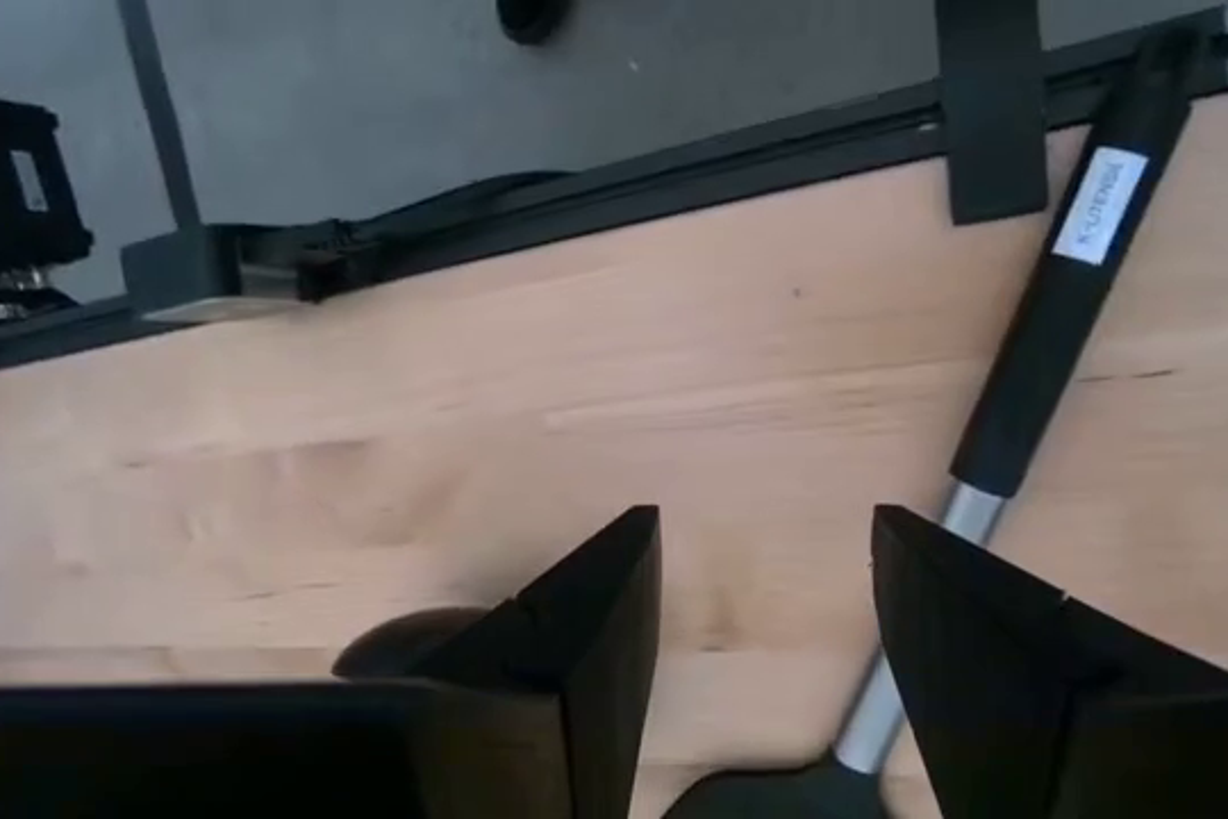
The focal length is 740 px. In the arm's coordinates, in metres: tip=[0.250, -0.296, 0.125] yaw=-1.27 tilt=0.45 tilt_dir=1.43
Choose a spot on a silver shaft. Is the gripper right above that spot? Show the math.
Silver shaft: at (881, 710)
Spot straight below the gripper: (905, 415)
Offset right in the image ≈ -0.004 m
Offset up in the image ≈ -0.100 m
Image right, in the arm's axes = (cos(yaw), sin(yaw)) = (cos(-1.27), sin(-1.27)) = (0.296, -0.955)
Image up, in the arm's axes = (-sin(yaw), cos(yaw)) = (0.955, 0.296)
Move = offset right · image right + offset up · image up = -0.004 · (0.296, -0.955) + (-0.100) · (0.955, 0.296) = (-0.097, -0.026) m
Goal = tip + move = (0.250, -0.296) + (-0.097, -0.026) = (0.153, -0.322) m
Length of the move = √((-0.097)² + (-0.026)²) = 0.100 m
Lined up (within 0.02 m)? 0.100 ≥ 0.02, so no
